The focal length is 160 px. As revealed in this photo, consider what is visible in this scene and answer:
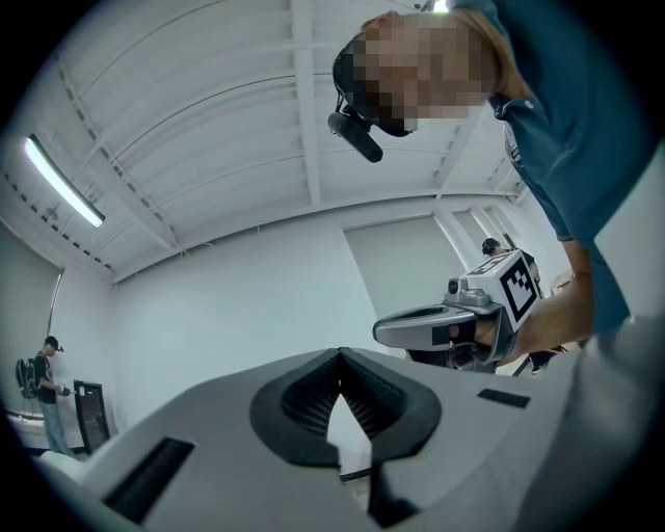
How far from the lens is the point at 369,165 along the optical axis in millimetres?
1709

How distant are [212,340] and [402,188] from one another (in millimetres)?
2983

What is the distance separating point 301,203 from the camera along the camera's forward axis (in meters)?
1.797

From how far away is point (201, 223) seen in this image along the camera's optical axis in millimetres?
1617

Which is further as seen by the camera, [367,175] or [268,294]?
[367,175]

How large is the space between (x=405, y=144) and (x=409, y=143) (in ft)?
0.196

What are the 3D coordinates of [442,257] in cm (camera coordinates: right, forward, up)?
(149.8, 192.4, 16.6)

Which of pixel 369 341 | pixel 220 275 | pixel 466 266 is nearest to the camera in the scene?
pixel 369 341

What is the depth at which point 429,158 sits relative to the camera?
68.29 inches

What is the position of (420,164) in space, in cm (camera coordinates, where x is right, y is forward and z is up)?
(121.9, 181.5, 148.2)

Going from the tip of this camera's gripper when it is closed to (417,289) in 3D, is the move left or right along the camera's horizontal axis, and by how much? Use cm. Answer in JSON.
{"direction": "right", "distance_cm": 96.7}

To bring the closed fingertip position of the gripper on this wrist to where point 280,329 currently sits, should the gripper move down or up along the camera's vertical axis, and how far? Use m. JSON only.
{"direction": "down", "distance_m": 0.505}

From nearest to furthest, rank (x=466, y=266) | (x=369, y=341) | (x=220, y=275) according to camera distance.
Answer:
1. (x=369, y=341)
2. (x=220, y=275)
3. (x=466, y=266)

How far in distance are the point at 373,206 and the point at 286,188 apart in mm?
1161

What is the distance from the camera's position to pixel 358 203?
192.6 cm

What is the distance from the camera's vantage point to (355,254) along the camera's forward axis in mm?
1863

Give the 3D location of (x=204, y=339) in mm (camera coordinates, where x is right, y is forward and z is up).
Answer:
(-1348, 1274, -730)

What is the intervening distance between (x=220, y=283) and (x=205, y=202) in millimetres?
1031

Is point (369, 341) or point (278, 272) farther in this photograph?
point (278, 272)

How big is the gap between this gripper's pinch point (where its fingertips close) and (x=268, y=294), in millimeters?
1540

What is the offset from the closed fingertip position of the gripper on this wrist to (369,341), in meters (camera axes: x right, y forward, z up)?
(0.308, 1.205, -0.595)

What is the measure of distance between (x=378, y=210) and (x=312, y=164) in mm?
1051

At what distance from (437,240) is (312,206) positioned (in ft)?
6.030

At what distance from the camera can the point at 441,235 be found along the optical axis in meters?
2.089

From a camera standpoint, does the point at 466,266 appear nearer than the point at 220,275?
No

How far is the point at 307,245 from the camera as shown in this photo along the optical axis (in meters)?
1.733

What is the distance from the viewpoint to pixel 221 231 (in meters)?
1.656
